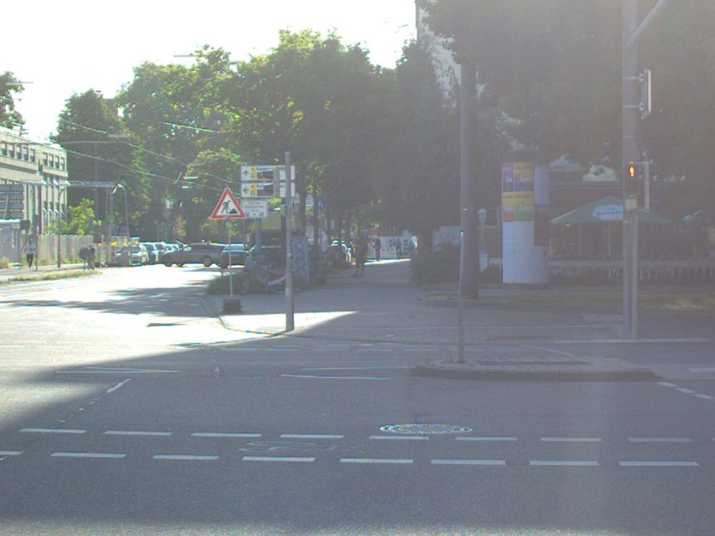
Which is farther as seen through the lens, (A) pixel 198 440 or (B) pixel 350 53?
(B) pixel 350 53

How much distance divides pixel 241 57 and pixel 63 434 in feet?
202

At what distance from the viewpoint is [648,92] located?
40.5 m

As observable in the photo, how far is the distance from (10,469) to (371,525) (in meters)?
3.66

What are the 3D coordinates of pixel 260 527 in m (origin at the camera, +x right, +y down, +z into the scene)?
(-0.54, 1.43, 12.62)

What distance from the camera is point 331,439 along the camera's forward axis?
18.2 metres

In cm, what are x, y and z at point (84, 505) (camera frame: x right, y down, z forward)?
(-164, 142, 1374)

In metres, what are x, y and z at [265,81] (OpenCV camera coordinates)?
(-3.09, -6.23, 76.64)

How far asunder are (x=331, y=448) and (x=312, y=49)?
59214mm

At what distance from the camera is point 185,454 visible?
55.0 ft

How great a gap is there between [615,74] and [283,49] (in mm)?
33481

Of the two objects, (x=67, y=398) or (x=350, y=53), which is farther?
(x=350, y=53)

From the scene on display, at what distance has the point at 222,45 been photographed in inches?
3107

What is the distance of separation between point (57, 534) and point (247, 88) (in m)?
64.7

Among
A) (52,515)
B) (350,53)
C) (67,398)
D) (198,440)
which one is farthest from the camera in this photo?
(350,53)

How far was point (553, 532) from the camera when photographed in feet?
41.5

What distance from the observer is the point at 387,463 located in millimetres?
16341

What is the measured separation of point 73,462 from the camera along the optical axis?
16.2m

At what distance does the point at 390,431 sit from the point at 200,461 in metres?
2.81

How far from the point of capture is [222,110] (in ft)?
261

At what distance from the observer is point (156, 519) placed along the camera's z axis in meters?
13.0

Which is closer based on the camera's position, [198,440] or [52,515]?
[52,515]

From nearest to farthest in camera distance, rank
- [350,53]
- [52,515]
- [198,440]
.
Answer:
[52,515] < [198,440] < [350,53]
